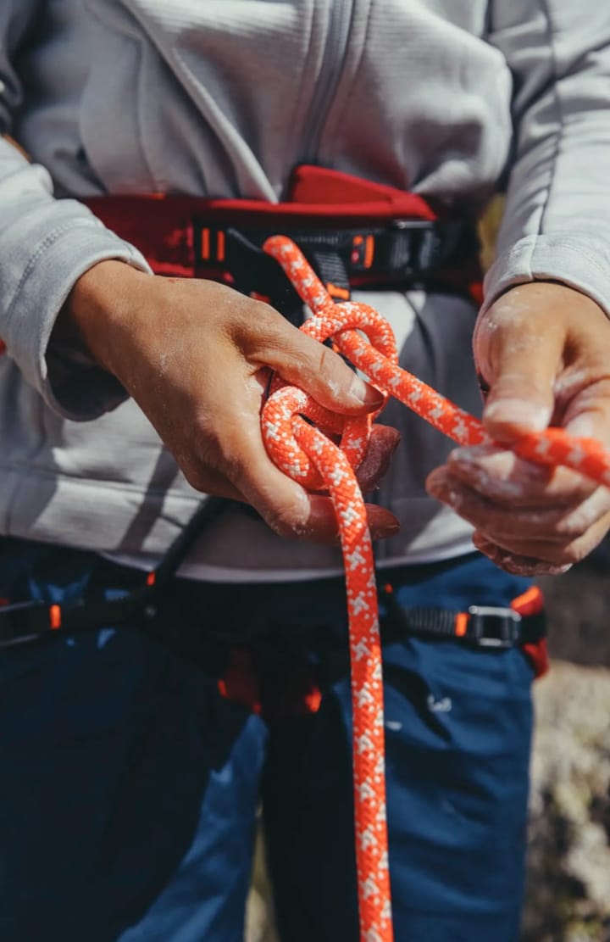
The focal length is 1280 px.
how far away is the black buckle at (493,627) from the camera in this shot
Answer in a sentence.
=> In this image, the depth of the black buckle at (493,627) is roughly 0.742 m.
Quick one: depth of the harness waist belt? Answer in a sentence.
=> From the viewpoint of this photo, the harness waist belt is 0.674 m away.
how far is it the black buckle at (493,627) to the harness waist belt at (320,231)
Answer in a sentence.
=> The vector from the black buckle at (493,627) to the harness waist belt at (320,231) has a length of 0.249 m.
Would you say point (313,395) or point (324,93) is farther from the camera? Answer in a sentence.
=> When point (313,395) and point (324,93) are compared by camera distance, the farther is point (324,93).
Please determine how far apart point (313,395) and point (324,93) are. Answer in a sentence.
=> Measured point to point, point (313,395) and point (324,93) are 0.187 m apart.
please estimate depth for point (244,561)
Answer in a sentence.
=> In this image, the depth of point (244,561) is roughly 0.697 m.
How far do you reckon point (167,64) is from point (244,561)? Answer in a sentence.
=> The 3D distance between point (167,64) and point (244,561) comes to 0.265 m.
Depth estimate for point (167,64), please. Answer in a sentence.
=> The camera is separated from point (167,64) by 0.662 m.
